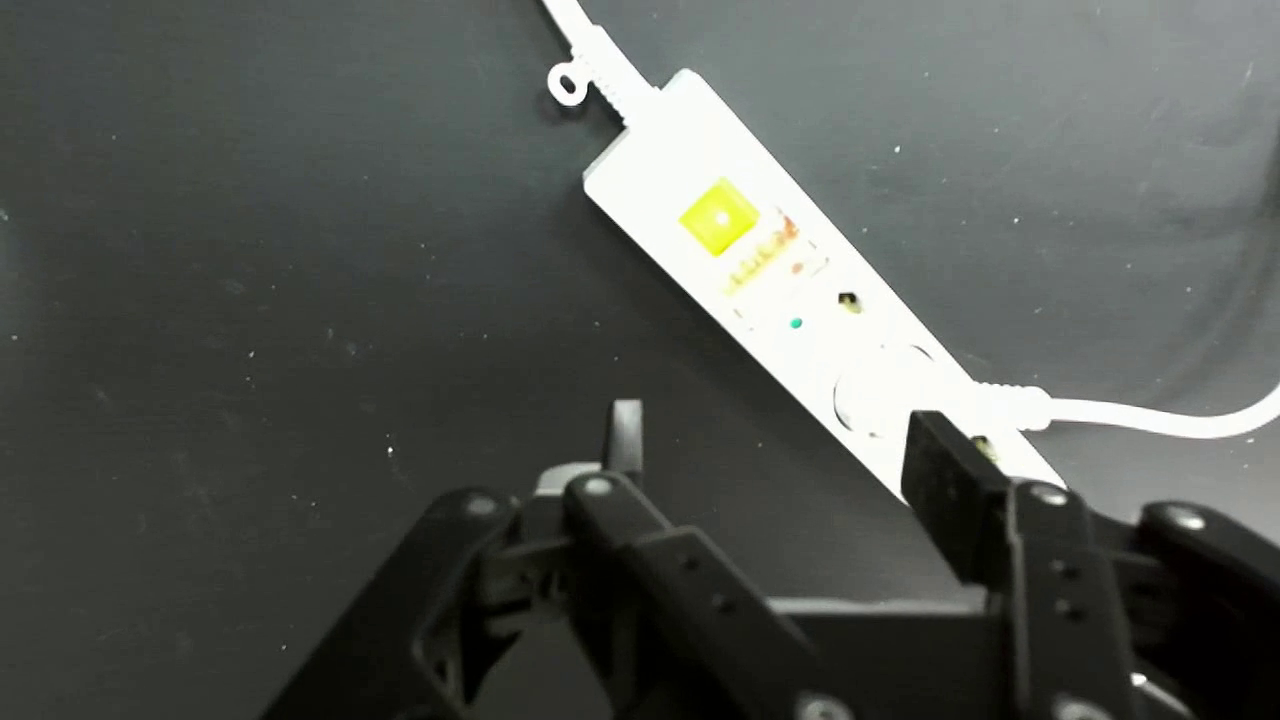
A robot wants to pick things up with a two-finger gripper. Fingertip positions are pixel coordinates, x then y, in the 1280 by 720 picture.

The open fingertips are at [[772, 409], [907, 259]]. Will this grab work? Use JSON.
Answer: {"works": true}

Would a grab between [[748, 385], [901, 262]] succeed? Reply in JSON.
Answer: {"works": true}

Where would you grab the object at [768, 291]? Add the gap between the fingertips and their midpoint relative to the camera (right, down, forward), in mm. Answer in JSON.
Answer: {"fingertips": [[743, 381], [882, 232]], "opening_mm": 77, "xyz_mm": [64, -21, 283]}

